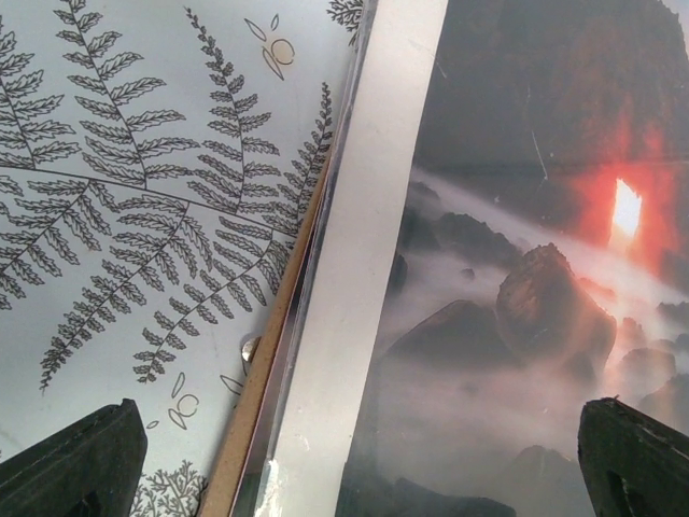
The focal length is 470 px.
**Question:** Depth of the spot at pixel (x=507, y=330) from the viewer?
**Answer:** 7.0in.

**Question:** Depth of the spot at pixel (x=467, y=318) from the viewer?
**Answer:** 6.7in.

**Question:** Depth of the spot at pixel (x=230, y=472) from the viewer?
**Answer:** 5.2in.

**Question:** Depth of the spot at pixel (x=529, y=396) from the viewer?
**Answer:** 7.3in.

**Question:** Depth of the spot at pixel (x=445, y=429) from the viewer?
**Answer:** 6.5in.

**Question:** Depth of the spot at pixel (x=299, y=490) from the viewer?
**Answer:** 5.6in.

